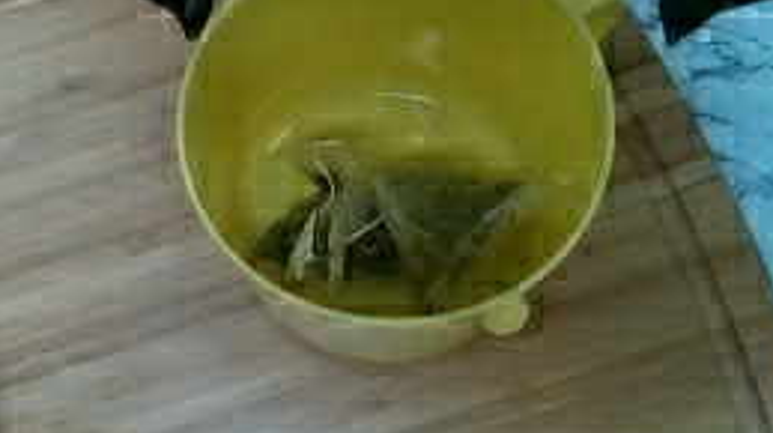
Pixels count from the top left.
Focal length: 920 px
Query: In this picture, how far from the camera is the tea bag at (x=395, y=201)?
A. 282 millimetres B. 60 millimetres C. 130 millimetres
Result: A
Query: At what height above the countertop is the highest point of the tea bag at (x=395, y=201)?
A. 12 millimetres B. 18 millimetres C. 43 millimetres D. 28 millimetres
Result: C
